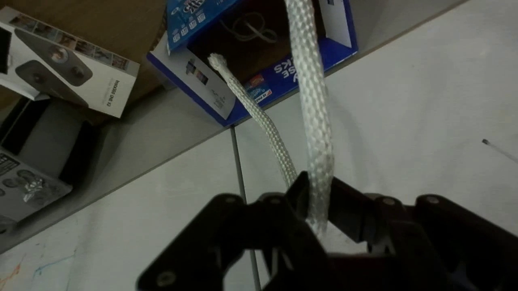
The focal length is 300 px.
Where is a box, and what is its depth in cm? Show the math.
Pixel: (54, 66)
Edge pixels: (44, 98), (72, 35)
Apparent size = sqrt((72 - 44)^2 + (98 - 35)^2) = 69 px
Actual size: about 13.7 cm
Distance from the camera = focal length * actual size / apparent size = 300 * 13.7 / 69 = 59.6 cm
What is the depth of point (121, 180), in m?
0.55
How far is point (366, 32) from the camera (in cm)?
46.9
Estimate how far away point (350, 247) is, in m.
0.28
